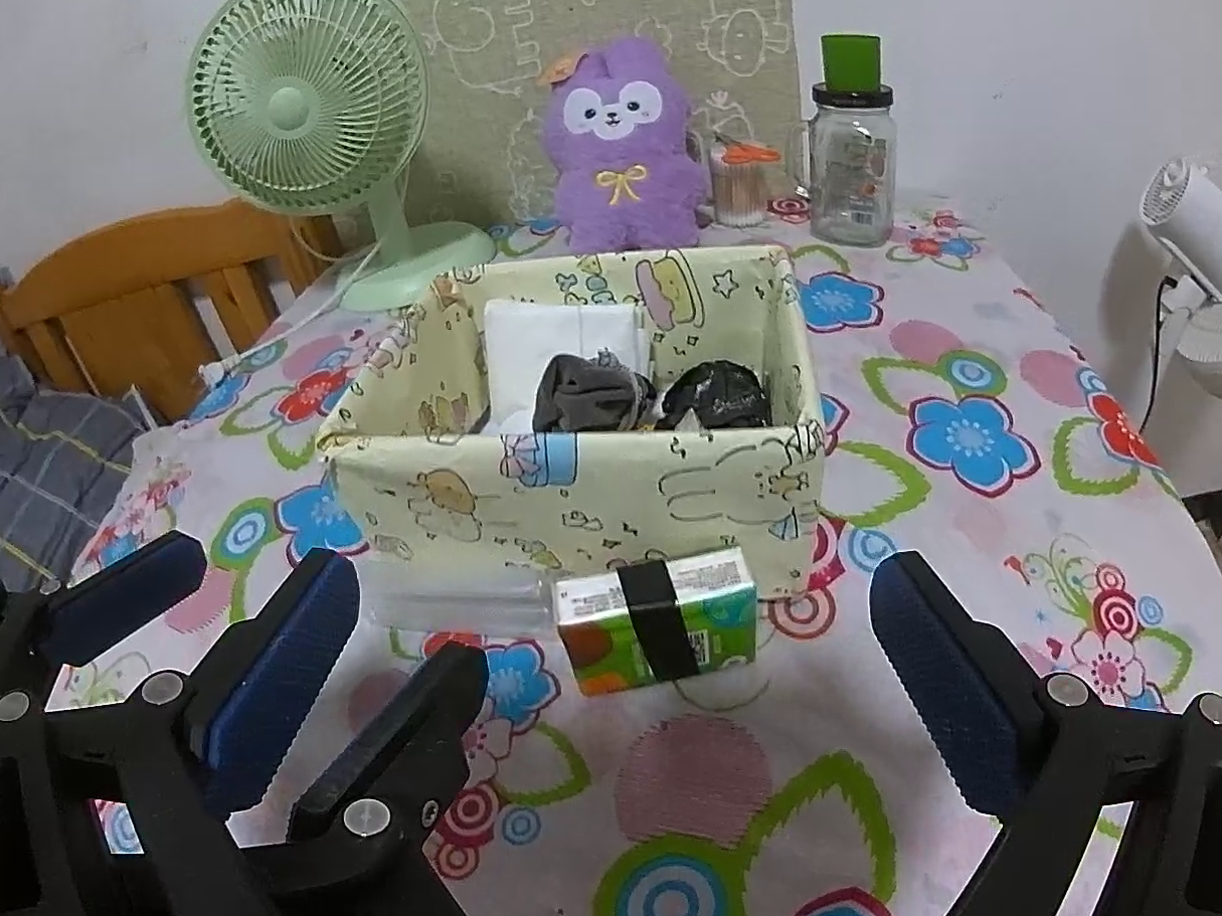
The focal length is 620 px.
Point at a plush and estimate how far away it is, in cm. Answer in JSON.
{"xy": [624, 154], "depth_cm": 52.2}
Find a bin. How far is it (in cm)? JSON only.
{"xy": [578, 486], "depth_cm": 21.7}
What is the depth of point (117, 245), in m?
0.71
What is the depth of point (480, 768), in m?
0.21
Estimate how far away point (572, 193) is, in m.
0.54
